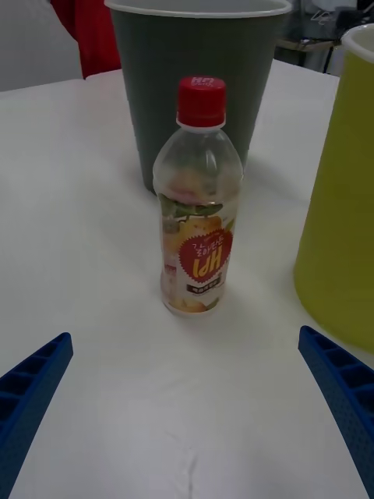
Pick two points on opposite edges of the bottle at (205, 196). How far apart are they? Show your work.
True size ≈ 5.9 cm
Edge pixels: (157, 196), (238, 196)
Size in pixels = 238 - 157 = 81 px
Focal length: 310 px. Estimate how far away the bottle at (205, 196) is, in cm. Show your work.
Depth = focal length × true size / size in pixels = 310 × 5.9 / 81 = 22.6 cm
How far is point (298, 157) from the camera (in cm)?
55.8
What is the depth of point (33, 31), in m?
0.96
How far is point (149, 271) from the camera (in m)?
0.35
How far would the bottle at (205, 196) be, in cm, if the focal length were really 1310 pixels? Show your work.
Depth = focal length × true size / size in pixels = 1310 × 5.9 / 81 = 95.4 cm
